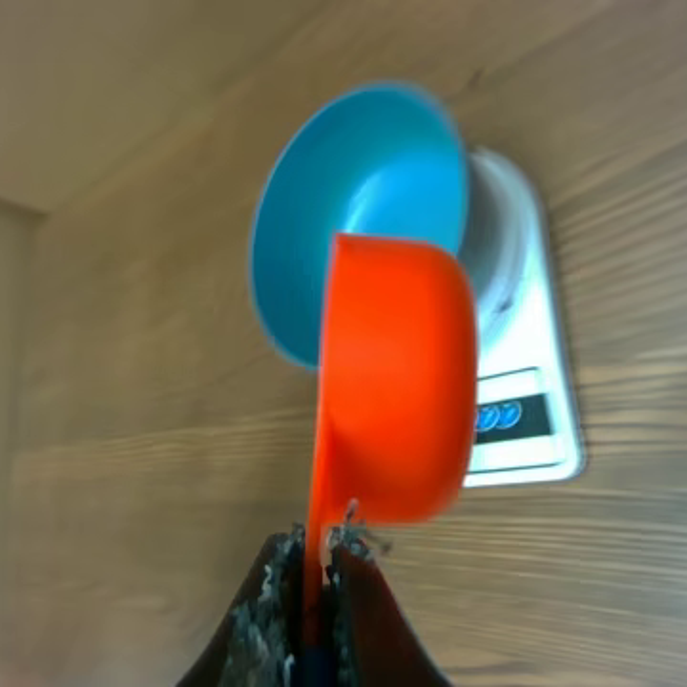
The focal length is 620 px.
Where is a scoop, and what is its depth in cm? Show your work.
Location: (397, 350)
Edges: (317, 438), (469, 450)
Apparent size = √((469 - 317)² + (450 - 438)²) = 152 px
True size ≈ 2.6 cm
Depth = focal length · true size / apparent size = 620 · 2.6 / 152 = 10.6 cm
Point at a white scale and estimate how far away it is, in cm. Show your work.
Location: (529, 437)
Edges: (518, 170), (524, 481)
Apparent size = √((524 - 518)² + (481 - 170)²) = 311 px
True size ≈ 18.4 cm
Depth = focal length · true size / apparent size = 620 · 18.4 / 311 = 36.7 cm
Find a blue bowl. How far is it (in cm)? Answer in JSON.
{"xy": [367, 178], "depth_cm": 41.7}
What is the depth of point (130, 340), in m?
0.72
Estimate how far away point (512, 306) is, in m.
0.36
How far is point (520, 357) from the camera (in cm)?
35.1
